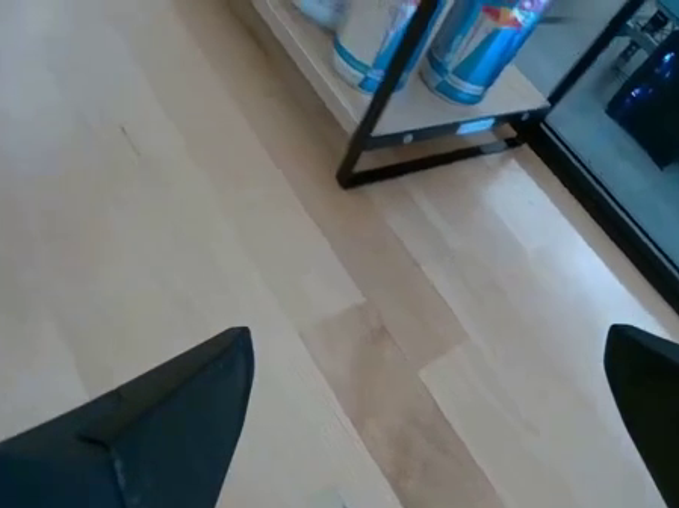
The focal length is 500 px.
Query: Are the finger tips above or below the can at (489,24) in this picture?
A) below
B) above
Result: A) below
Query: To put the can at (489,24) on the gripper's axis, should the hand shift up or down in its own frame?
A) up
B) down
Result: A) up
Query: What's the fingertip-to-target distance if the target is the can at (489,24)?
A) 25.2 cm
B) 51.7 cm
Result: A) 25.2 cm
